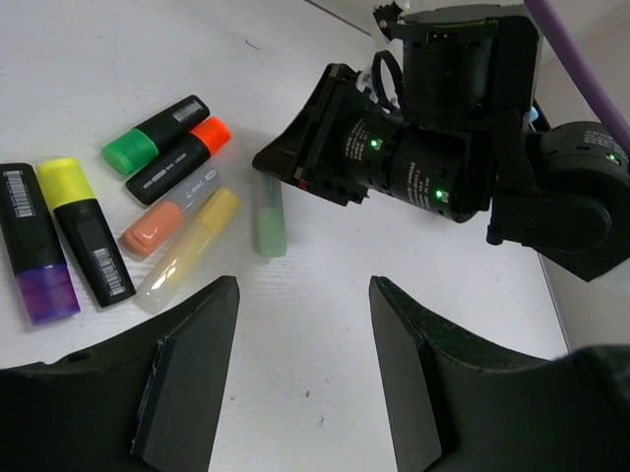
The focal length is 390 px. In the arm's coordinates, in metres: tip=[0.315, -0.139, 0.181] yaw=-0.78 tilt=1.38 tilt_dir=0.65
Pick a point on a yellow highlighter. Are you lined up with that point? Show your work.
Yellow highlighter: at (162, 282)
Going straight down, the gripper lands at: (168, 347)
Offset right in the image ~ -0.012 m
Offset up in the image ~ 0.045 m
Image right, in the arm's axes = (cos(yaw), sin(yaw)) = (cos(-0.78), sin(-0.78)) = (0.711, -0.703)
Image up, in the arm's axes = (-sin(yaw), cos(yaw)) = (0.703, 0.711)
Move = offset right * image right + offset up * image up = -0.012 * (0.711, -0.703) + 0.045 * (0.703, 0.711) = (0.023, 0.040) m
New position = tip + move = (0.315, -0.139) + (0.023, 0.040) = (0.338, -0.099) m
Length of the move = sqrt(0.023**2 + 0.040**2) = 0.046 m
Lined up (within 0.02 m)? 0.046 >= 0.02, so no
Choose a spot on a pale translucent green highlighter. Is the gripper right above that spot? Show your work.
Pale translucent green highlighter: at (272, 233)
Going straight down, the gripper lands at: (168, 347)
Offset right in the image ~ 0.071 m
Offset up in the image ~ 0.106 m
Image right, in the arm's axes = (cos(yaw), sin(yaw)) = (cos(-0.78), sin(-0.78)) = (0.711, -0.703)
Image up, in the arm's axes = (-sin(yaw), cos(yaw)) = (0.703, 0.711)
Move = offset right * image right + offset up * image up = 0.071 * (0.711, -0.703) + 0.106 * (0.703, 0.711) = (0.125, 0.025) m
New position = tip + move = (0.315, -0.139) + (0.125, 0.025) = (0.440, -0.114) m
Length of the move = sqrt(0.125**2 + 0.025**2) = 0.127 m
Lined up (within 0.02 m)? 0.127 >= 0.02, so no
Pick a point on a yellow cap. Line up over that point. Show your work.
Yellow cap: at (62, 179)
Going straight down, the gripper lands at: (168, 347)
Offset right in the image ~ -0.091 m
Offset up in the image ~ 0.097 m
Image right, in the arm's axes = (cos(yaw), sin(yaw)) = (cos(-0.78), sin(-0.78)) = (0.711, -0.703)
Image up, in the arm's axes = (-sin(yaw), cos(yaw)) = (0.703, 0.711)
Move = offset right * image right + offset up * image up = -0.091 * (0.711, -0.703) + 0.097 * (0.703, 0.711) = (0.003, 0.133) m
New position = tip + move = (0.315, -0.139) + (0.003, 0.133) = (0.318, -0.006) m
Length of the move = sqrt(0.003**2 + 0.133**2) = 0.133 m
Lined up to begin with (within 0.02 m)? 0.133 >= 0.02, so no
